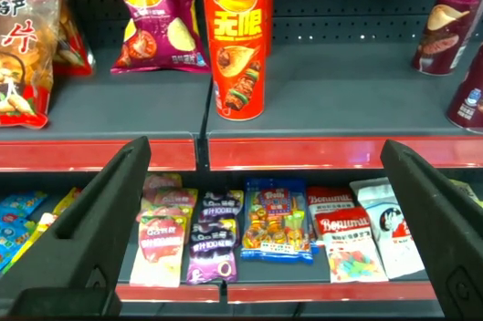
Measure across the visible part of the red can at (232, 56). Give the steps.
Actual size ≈ 6.2 cm
Endpoints: (211, 56), (265, 56)
Apparent size = 265 - 211 = 54 px
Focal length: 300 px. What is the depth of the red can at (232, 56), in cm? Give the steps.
Depth = focal length * actual size / apparent size = 300 * 6.2 / 54 = 34.4 cm
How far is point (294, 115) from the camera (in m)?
0.397
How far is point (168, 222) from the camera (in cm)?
71.3
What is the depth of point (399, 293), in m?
0.672
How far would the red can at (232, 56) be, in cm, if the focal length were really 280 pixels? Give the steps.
Depth = focal length * actual size / apparent size = 280 * 6.2 / 54 = 32.1 cm
